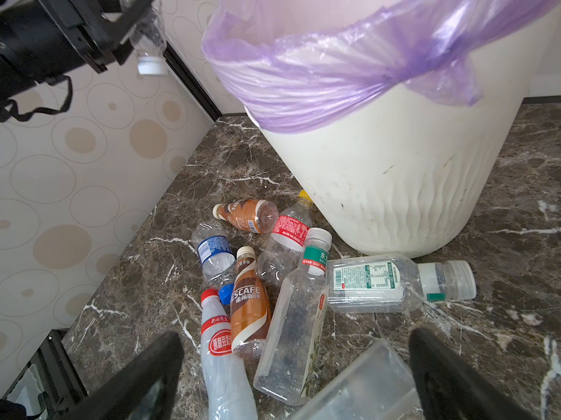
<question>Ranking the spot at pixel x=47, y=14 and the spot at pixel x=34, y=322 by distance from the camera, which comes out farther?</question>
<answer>Given the spot at pixel x=47, y=14 and the spot at pixel x=34, y=322, the farther one from the lens is the spot at pixel x=34, y=322.</answer>
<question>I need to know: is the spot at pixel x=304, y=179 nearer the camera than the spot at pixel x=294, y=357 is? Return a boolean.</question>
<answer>True</answer>
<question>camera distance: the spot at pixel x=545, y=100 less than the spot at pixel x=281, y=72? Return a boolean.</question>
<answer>False</answer>
